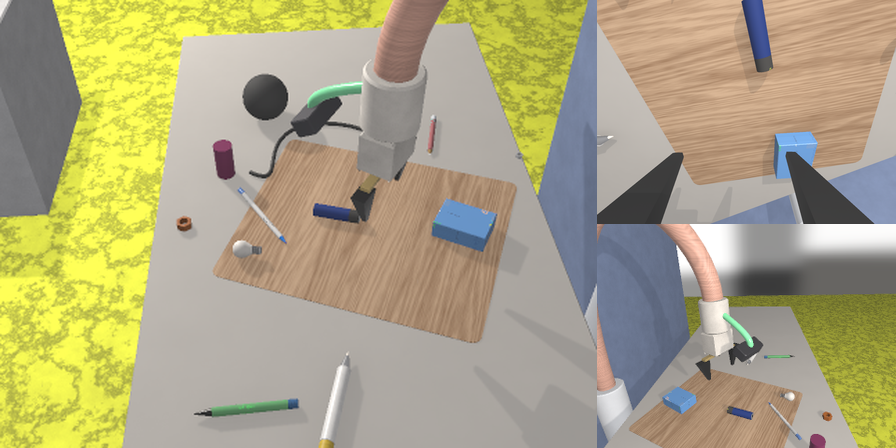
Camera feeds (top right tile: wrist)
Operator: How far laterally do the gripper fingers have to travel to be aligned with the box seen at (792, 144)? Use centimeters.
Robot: 7.3 to the right
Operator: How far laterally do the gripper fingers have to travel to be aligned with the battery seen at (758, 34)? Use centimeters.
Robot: 2.2 to the right
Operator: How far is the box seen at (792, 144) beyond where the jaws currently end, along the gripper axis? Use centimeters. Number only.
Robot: 6.2
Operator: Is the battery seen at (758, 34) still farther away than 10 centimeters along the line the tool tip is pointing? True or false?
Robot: False.
